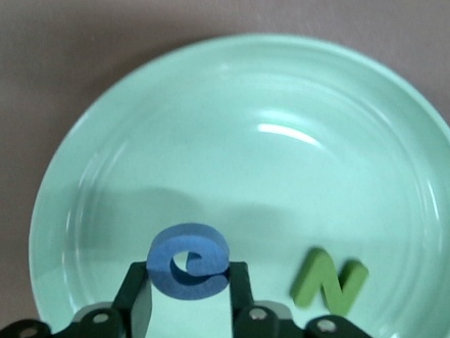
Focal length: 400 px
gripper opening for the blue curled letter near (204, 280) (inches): 1.1
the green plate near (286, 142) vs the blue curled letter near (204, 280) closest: blue curled letter
